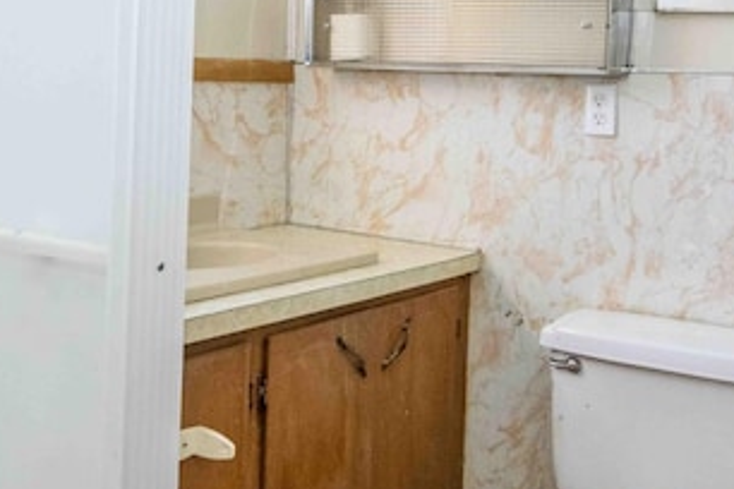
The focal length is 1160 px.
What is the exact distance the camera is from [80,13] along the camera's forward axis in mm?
1432

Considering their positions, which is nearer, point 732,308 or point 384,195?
point 732,308

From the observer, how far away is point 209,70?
8.46 ft

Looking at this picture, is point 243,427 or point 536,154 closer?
point 243,427

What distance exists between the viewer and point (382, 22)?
2626mm

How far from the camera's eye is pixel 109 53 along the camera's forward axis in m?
1.40

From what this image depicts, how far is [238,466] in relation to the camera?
2.01 meters

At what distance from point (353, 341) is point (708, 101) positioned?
2.78 ft

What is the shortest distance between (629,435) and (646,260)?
0.38 m

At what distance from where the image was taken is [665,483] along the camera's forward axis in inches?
86.5

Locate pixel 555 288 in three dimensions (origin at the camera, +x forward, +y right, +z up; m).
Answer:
(2.53, 0.41, -0.09)

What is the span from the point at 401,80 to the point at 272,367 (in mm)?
898

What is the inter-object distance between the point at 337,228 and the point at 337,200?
0.07 m

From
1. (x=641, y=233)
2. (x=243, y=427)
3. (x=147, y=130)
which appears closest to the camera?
(x=147, y=130)

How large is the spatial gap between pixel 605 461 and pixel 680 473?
0.14 m

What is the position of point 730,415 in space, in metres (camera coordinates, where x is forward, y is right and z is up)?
(2.12, 0.65, -0.31)

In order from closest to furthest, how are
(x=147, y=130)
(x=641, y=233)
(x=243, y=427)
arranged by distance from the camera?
1. (x=147, y=130)
2. (x=243, y=427)
3. (x=641, y=233)

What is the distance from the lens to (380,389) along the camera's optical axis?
2.36 meters

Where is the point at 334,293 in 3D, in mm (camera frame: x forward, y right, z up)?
(2159, -60, -90)

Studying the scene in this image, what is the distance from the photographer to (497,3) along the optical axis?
2476 mm

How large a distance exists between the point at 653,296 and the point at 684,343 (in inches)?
9.7

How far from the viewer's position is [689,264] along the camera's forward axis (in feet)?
7.73
